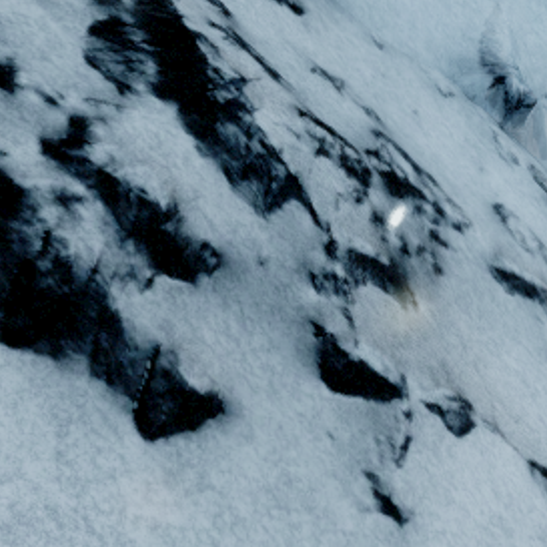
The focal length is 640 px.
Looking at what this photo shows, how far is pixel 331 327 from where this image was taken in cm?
460

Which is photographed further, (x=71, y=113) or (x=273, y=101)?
(x=273, y=101)

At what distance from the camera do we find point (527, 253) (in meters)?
7.89

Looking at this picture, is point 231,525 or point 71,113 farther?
point 71,113

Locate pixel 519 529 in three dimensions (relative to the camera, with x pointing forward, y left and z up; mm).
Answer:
(4491, -1864, -1933)

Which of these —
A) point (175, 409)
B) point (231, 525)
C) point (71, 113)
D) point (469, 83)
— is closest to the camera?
point (231, 525)

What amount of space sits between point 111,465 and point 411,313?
2991 mm

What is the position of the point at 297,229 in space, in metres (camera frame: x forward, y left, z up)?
(4.97, -0.19, 0.29)

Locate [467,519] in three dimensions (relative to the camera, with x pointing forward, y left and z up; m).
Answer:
(4.24, -1.38, -1.75)

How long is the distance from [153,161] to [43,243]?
3.61ft

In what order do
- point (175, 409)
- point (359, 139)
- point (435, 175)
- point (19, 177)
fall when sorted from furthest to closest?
point (435, 175) → point (359, 139) → point (19, 177) → point (175, 409)

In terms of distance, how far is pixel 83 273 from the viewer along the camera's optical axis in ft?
12.3

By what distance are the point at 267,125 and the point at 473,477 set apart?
3192mm

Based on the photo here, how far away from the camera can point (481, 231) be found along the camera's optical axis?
24.3 feet

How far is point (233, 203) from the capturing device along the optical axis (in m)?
4.75

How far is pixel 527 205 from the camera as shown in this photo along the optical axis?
917 centimetres

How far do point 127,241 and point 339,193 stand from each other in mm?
2138

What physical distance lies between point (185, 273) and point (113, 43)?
1.99m

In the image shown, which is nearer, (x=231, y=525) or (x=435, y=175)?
(x=231, y=525)

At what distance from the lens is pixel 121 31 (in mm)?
5282

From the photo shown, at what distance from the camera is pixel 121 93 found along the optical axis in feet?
15.8

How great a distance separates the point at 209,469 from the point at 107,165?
6.71ft

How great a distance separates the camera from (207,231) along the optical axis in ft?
14.6
